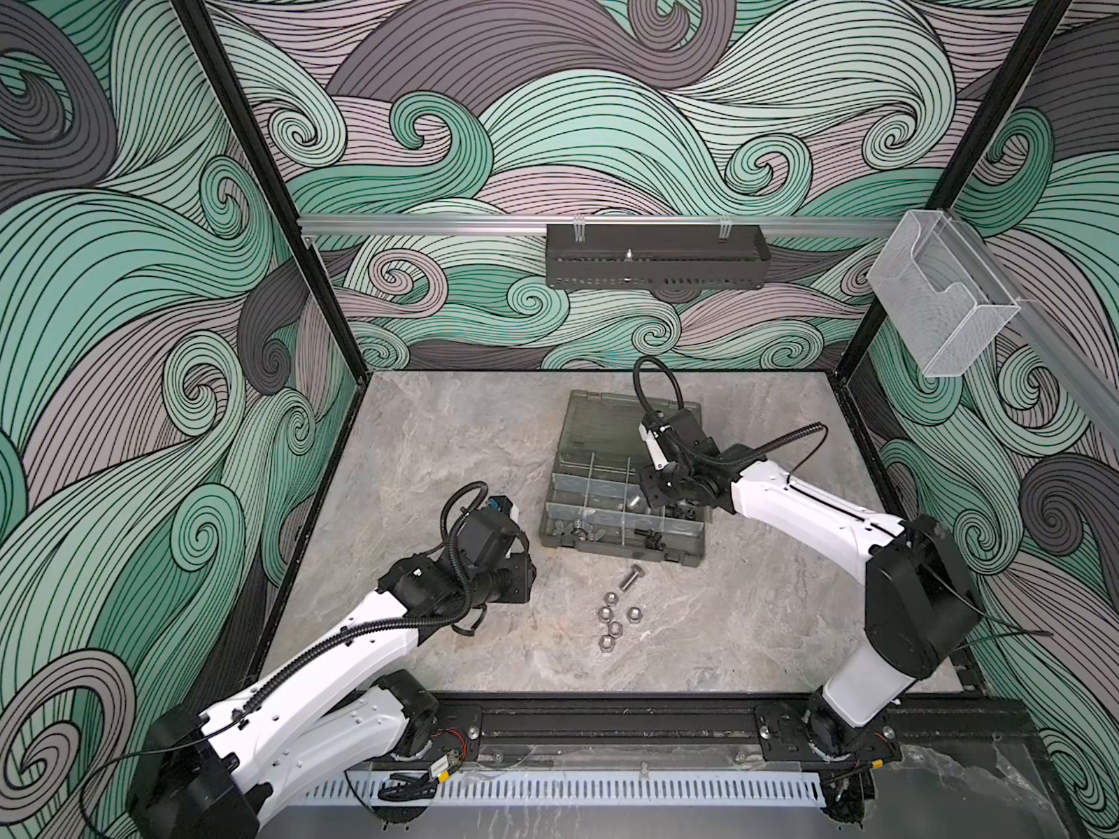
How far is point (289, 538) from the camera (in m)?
0.981
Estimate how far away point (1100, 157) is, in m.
0.669
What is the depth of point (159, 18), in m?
0.685
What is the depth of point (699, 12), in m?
0.736
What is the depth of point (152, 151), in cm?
67.2
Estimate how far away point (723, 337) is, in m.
1.212
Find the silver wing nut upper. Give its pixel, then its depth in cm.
(583, 531), 95.4 cm
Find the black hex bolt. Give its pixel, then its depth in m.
(654, 540), 0.939 m
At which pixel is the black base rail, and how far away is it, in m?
(789, 722), 0.751 m
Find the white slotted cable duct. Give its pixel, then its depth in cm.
(547, 788), 71.4 cm
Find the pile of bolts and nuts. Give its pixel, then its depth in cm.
(607, 644), 83.5 cm
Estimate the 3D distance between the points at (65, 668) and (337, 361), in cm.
74.1
